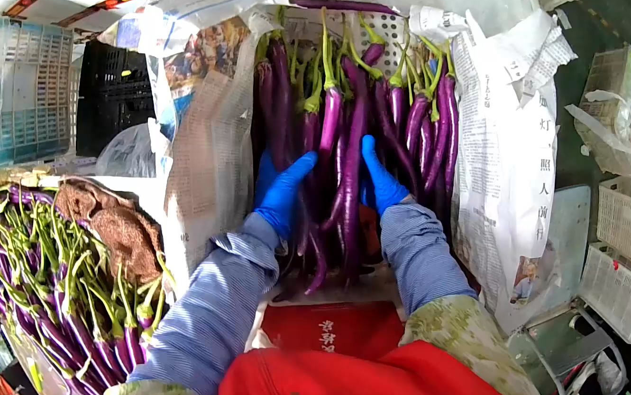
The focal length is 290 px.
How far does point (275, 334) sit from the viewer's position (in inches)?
15.94

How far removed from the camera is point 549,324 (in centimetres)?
120.4

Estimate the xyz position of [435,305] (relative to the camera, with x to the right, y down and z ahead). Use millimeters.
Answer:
(143, 123, 305)

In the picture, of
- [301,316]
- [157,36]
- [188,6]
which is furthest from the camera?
[301,316]

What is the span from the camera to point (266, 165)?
1.420 feet

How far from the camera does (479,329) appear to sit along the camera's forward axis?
0.240 metres

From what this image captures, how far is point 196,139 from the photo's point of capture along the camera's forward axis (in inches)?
12.04

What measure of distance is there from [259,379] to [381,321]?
10.99 inches

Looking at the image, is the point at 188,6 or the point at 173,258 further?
the point at 173,258

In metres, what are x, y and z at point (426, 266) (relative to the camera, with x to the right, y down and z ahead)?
(0.151, 0.091, 0.367)

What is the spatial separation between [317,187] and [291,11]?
365mm

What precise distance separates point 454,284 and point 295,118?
348mm

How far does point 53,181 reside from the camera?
14.47 inches

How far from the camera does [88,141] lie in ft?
2.417

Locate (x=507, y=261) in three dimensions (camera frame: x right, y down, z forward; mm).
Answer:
(228, 69, 283)

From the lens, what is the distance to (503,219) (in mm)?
293

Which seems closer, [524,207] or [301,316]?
[524,207]

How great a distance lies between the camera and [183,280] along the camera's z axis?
0.300 m

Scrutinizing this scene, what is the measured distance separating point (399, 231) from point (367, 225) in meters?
0.176

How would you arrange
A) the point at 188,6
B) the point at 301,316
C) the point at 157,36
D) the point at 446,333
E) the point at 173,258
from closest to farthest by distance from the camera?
1. the point at 188,6
2. the point at 157,36
3. the point at 446,333
4. the point at 173,258
5. the point at 301,316

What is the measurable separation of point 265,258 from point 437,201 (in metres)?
0.336

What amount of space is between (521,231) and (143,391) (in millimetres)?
395
